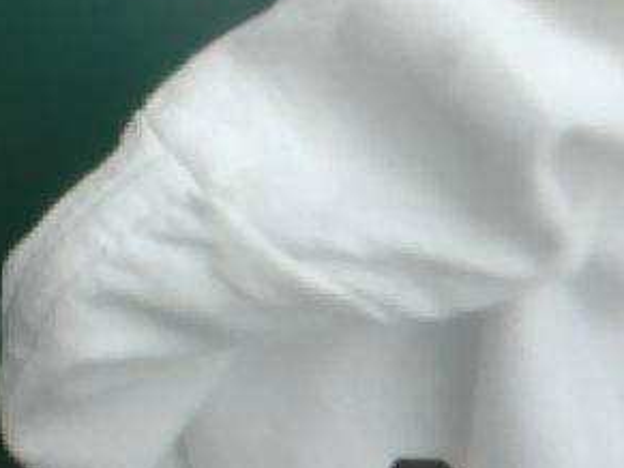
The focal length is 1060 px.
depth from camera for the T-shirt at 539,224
16.0 centimeters
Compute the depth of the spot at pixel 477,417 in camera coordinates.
17.7 centimeters
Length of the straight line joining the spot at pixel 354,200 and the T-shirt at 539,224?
2.8 centimeters
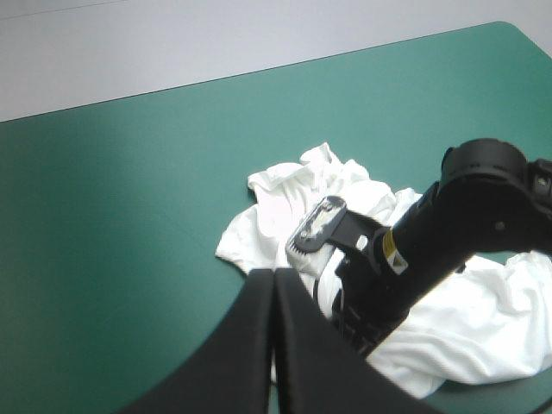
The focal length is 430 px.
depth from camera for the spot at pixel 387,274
34.2 centimeters
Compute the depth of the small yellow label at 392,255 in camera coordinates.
33.5 centimeters
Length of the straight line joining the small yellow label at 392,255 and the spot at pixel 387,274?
1.8 centimeters
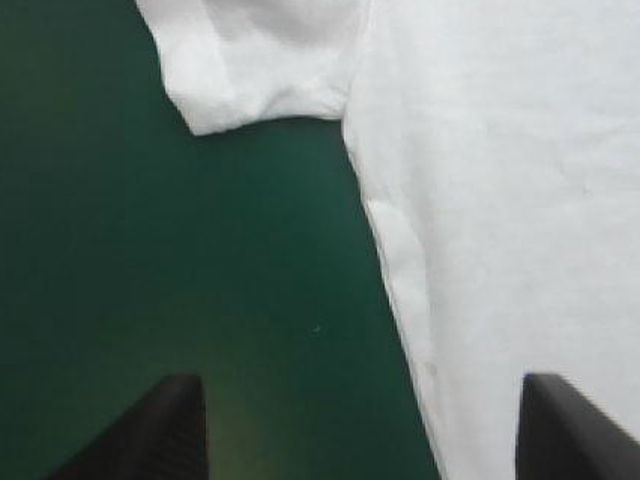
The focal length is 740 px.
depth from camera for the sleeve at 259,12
28.1 centimeters
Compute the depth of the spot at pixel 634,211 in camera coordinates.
25.8 centimeters
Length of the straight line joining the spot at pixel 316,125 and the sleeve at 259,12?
4.7 centimeters
